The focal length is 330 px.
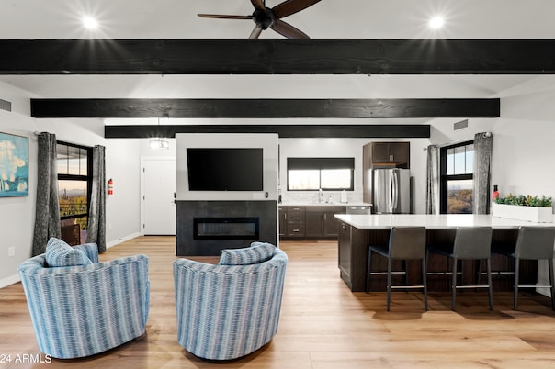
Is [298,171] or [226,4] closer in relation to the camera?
[226,4]

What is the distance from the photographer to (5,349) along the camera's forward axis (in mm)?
2705

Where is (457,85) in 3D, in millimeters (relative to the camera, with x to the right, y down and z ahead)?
(2440, -1342, 4402)

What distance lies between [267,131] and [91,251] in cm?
398

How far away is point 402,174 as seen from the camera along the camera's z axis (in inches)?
290

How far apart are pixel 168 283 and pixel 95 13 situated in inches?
129

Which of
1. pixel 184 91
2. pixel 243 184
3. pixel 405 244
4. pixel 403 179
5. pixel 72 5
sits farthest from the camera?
pixel 403 179

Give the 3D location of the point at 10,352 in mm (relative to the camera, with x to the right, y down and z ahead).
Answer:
(-2134, 1348, 2647)

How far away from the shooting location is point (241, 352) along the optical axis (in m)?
2.50

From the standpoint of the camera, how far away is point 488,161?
4.72 meters

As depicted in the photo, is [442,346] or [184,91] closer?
[442,346]

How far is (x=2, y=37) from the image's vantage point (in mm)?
2946

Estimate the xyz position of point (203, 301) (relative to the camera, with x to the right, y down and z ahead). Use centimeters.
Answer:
(-54, 86, 242)

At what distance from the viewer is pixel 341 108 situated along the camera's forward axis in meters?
4.90

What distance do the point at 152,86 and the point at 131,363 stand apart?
343 cm

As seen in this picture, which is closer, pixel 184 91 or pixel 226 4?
pixel 226 4

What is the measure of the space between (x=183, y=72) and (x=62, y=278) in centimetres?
192

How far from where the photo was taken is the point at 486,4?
2.52 m

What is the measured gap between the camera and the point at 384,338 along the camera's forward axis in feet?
9.39

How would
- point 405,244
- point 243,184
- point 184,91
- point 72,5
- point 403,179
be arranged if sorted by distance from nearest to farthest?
1. point 72,5
2. point 405,244
3. point 184,91
4. point 243,184
5. point 403,179

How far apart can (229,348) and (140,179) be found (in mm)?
6802

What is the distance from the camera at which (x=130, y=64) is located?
2894 mm

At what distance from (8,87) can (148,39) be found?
9.40 feet
